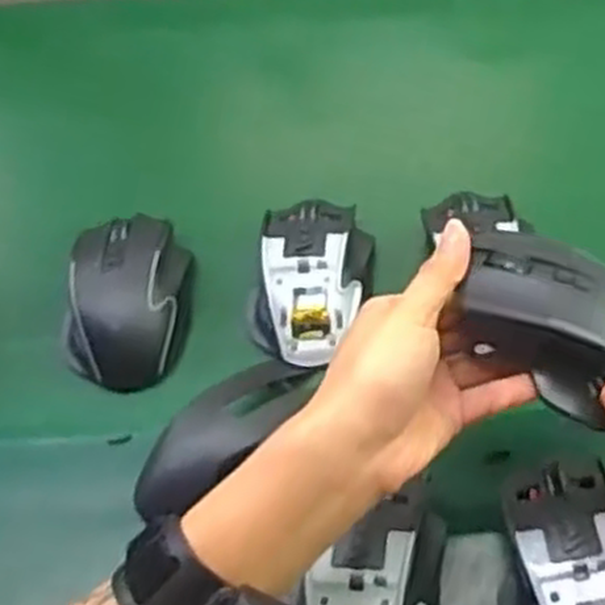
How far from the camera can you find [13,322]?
25.02 inches

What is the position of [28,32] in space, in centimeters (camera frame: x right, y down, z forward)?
(-24.2, -24.4, 87.1)

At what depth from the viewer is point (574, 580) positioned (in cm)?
42.8

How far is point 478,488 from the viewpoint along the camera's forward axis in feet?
1.648

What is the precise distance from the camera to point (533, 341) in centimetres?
41.5

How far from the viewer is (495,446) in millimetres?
509

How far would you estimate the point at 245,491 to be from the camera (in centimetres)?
38.3

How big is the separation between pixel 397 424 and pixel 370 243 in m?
0.217

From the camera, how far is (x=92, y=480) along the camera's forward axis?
0.594 meters

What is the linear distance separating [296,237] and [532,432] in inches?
7.33

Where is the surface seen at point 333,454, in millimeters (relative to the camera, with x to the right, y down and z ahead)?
(14, 60, 374)

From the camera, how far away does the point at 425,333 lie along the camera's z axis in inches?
15.59

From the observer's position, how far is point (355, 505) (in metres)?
0.384

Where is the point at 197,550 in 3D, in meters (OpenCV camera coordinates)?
(-0.040, 0.098, 0.382)
